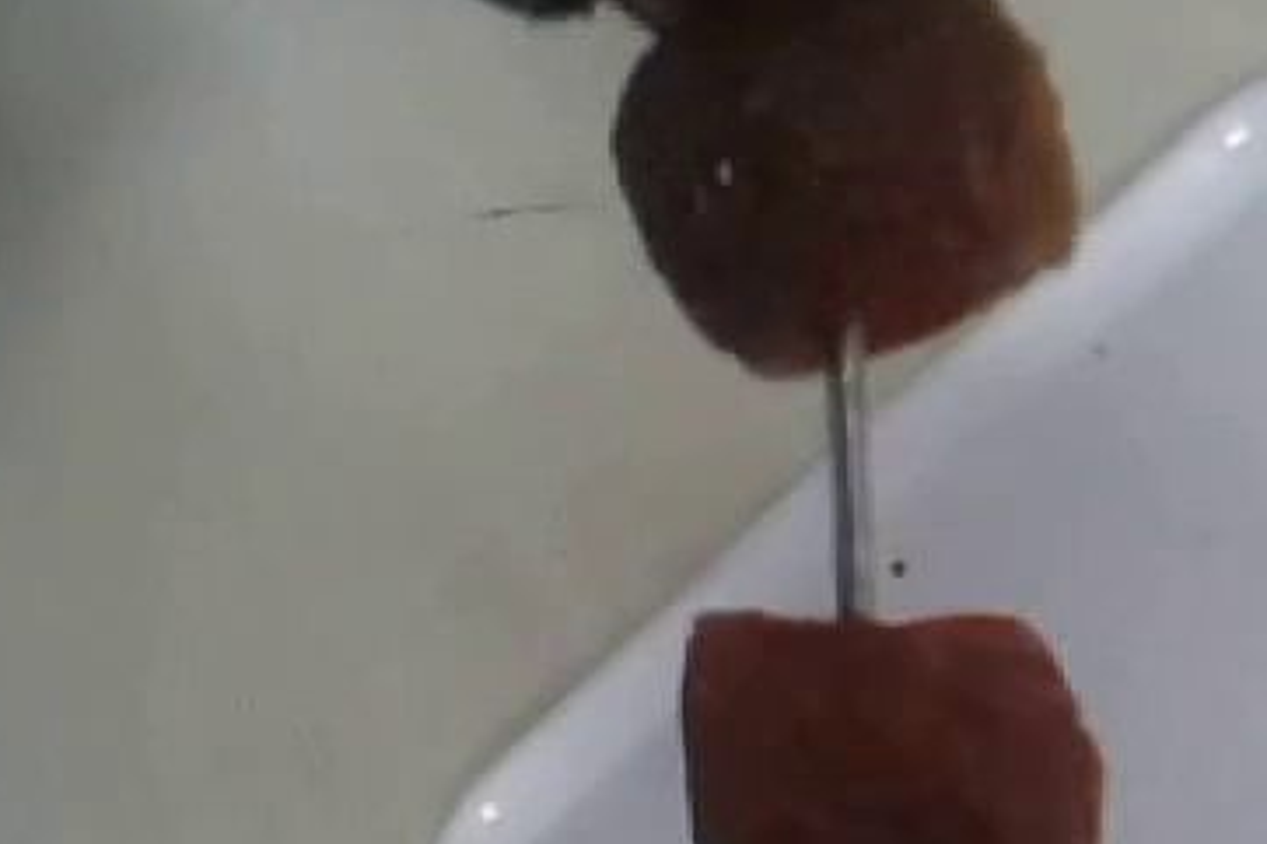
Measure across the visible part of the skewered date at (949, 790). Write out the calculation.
Real span ≈ 2.5 cm
Opposite edges: (689, 787), (1099, 793)
Span in the image = √((1099 - 689)² + (793 - 787)²) = 410 px
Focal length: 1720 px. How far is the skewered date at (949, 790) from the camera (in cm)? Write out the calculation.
Depth = focal length · real span / span in the image = 1720 · 2.5 / 410 = 10.5 cm
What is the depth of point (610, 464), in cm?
42.8
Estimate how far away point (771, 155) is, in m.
0.108
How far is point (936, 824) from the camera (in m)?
0.100
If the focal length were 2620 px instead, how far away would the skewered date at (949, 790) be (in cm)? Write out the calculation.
Depth = focal length · real span / span in the image = 2620 · 2.5 / 410 = 16.0 cm
